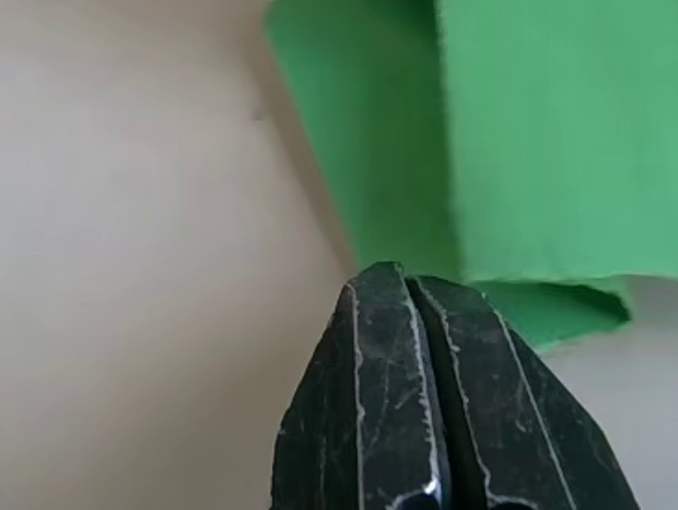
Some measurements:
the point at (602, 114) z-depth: 106 mm.
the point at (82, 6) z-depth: 146 mm.
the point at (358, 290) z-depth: 83 mm.
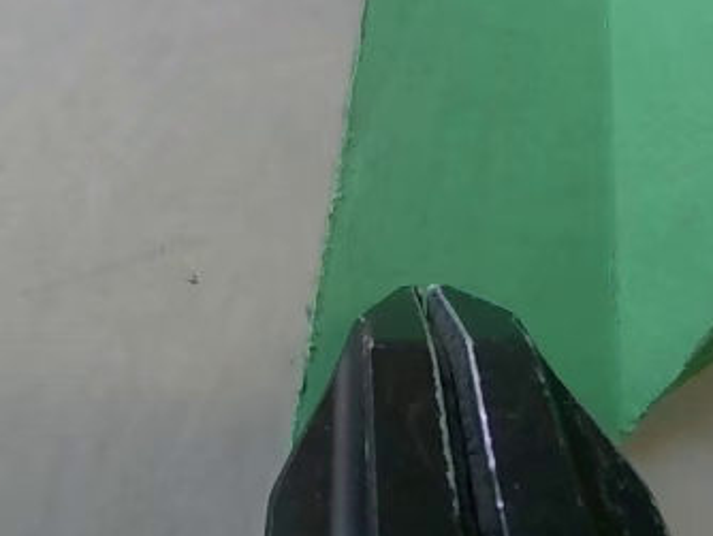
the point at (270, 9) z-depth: 135 mm.
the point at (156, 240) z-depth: 113 mm.
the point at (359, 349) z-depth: 77 mm.
